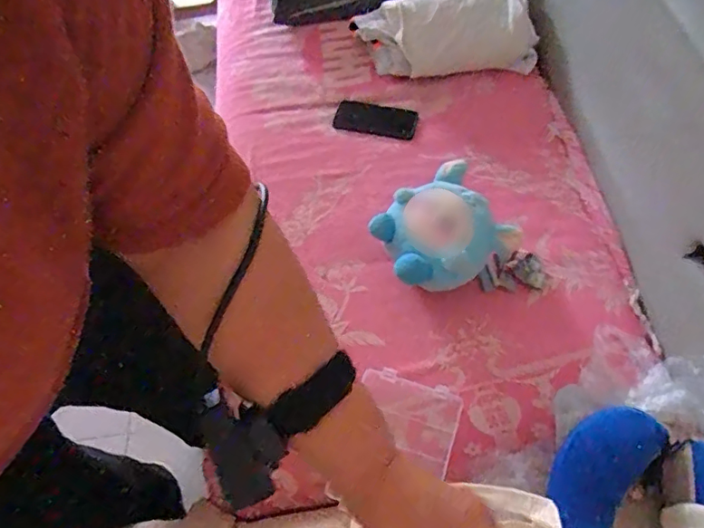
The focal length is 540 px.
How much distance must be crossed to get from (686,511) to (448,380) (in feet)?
1.065

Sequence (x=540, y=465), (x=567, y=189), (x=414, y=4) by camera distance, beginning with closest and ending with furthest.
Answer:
(x=540, y=465) < (x=567, y=189) < (x=414, y=4)

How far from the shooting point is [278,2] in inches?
46.35

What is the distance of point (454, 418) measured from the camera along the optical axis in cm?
75.0

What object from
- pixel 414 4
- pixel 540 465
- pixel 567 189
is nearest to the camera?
pixel 540 465

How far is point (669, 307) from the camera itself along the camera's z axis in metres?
0.806

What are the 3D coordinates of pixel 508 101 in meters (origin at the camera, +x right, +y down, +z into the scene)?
(0.321, -0.331, 1.076)

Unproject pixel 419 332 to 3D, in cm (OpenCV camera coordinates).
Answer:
(10.5, 10.6, 82.1)

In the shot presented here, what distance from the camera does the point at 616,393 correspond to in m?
0.745

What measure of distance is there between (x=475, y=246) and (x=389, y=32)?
53.3 cm

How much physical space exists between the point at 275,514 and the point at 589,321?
54.4 cm

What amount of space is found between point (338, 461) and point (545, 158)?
0.821m

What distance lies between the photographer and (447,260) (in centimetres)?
78.1

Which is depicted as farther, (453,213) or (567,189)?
(567,189)

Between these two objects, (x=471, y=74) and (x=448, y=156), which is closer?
(x=448, y=156)

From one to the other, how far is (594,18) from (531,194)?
1.560 feet

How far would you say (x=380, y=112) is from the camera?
1.051 meters

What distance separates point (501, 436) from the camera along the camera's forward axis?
75.0cm

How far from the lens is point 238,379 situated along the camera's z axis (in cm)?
34.0

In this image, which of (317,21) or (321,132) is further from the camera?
(317,21)

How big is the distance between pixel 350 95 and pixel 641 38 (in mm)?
565

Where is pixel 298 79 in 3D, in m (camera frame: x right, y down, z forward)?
(-0.106, -0.371, 1.082)

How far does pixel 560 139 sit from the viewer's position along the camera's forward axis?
1010mm
